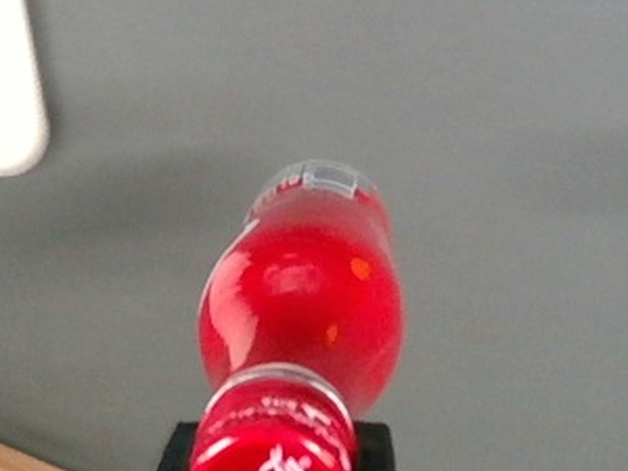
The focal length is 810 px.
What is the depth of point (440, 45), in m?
0.51
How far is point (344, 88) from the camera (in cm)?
51.8
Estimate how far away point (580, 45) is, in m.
0.51
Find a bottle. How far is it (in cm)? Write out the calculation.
Location: (302, 298)
Edge pixels: (205, 356), (393, 368)
Apparent size = √((393 − 205)² + (368 − 356)²) = 188 px
True size ≈ 4.3 cm
Distance from the camera = focal length × true size ÷ apparent size = 810 × 4.3 ÷ 188 = 18.5 cm
